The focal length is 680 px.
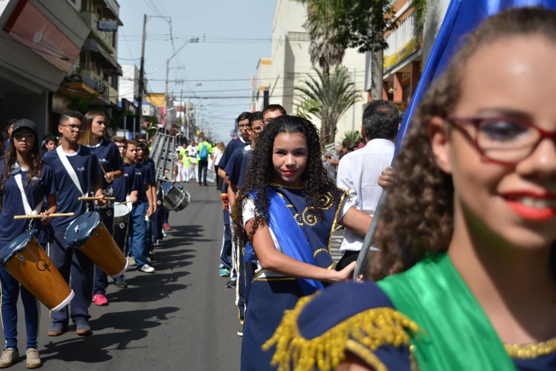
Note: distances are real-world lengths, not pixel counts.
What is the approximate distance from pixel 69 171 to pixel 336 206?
4.18 metres

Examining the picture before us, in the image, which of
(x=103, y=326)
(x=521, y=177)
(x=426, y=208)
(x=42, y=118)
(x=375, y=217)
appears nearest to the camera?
(x=521, y=177)

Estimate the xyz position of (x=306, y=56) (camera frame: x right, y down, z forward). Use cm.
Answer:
(260, -1196, 6278)

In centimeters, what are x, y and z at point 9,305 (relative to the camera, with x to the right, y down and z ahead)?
(-235, 105, 592)

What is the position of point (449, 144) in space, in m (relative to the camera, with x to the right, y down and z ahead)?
(0.32, -0.08, 1.26)

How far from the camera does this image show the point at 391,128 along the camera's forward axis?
4.98 m

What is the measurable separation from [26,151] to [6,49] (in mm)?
17950

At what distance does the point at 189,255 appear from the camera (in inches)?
480

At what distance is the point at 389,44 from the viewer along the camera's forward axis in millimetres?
26078

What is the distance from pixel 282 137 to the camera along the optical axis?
3.81m

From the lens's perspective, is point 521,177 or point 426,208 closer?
point 521,177

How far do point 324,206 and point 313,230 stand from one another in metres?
0.17

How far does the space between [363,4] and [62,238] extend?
13.4 m

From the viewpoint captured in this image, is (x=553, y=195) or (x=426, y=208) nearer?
(x=553, y=195)

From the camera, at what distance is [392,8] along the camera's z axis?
19.2 m

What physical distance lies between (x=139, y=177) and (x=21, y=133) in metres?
4.55

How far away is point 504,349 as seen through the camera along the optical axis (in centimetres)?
125

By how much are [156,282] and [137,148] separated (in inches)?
88.5

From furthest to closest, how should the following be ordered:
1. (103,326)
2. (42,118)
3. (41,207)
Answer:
(42,118)
(103,326)
(41,207)

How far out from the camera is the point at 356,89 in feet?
174

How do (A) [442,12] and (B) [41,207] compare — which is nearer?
(B) [41,207]

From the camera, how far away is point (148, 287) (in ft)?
30.8

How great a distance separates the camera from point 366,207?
486 centimetres
